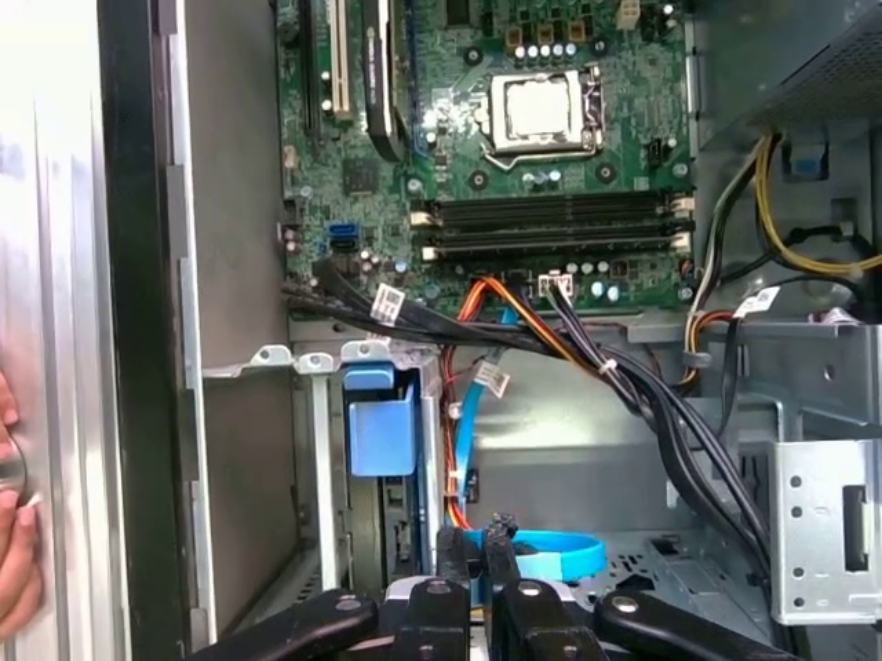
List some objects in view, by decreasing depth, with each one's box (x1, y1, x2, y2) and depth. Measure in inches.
- green motherboard: [277, 0, 692, 313]; 12.9 in
- black RAM slot: [299, 0, 321, 151]; 12.9 in
- black RAM slot: [426, 193, 670, 231]; 12.4 in
- black RAM slot: [427, 222, 695, 260]; 12.2 in
- orange wire: [679, 310, 733, 386]; 11.8 in
- yellow wire: [755, 135, 882, 275]; 11.8 in
- orange wire: [442, 281, 488, 529]; 11.4 in
- blue plastic latch: [343, 365, 416, 476]; 7.6 in
- metal drive bracket: [269, 339, 442, 589]; 7.5 in
- metal drive bracket: [772, 439, 882, 625]; 7.0 in
- blue plastic latch: [464, 530, 606, 581]; 6.5 in

